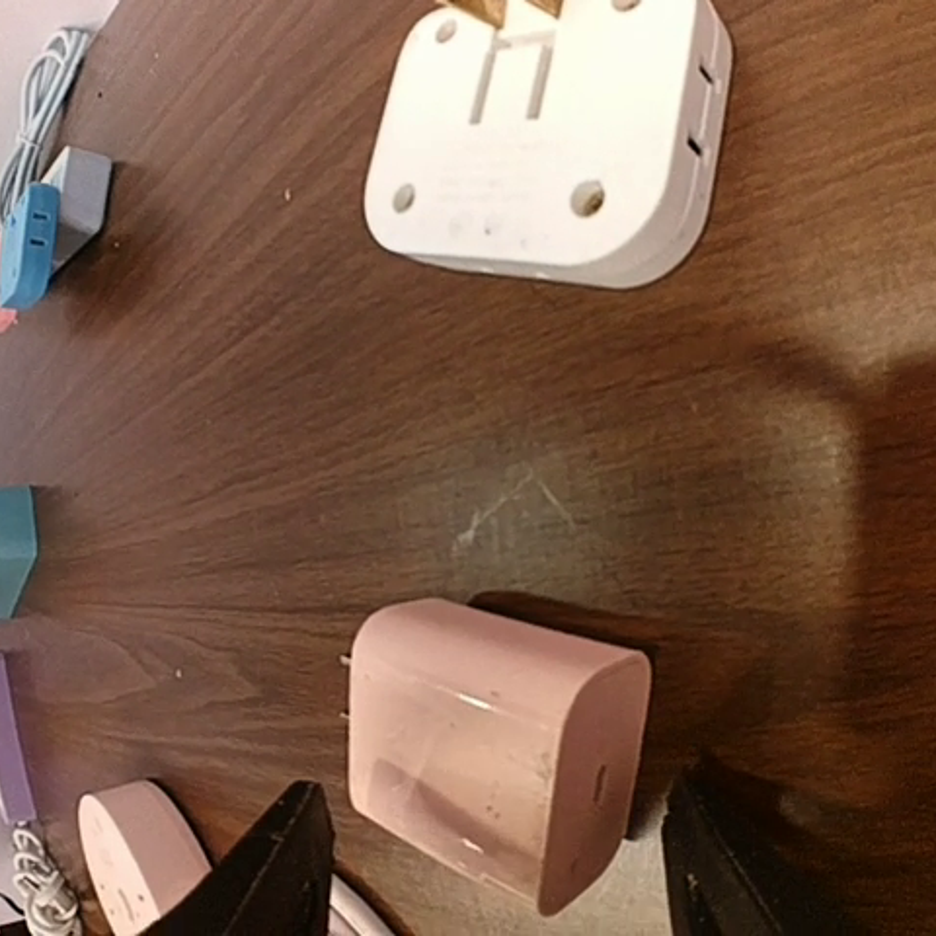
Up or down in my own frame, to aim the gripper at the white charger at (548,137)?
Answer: up
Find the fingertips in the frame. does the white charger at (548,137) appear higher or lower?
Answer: higher
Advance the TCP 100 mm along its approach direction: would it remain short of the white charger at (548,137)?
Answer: no
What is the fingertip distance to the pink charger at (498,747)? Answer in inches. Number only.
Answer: 0.7
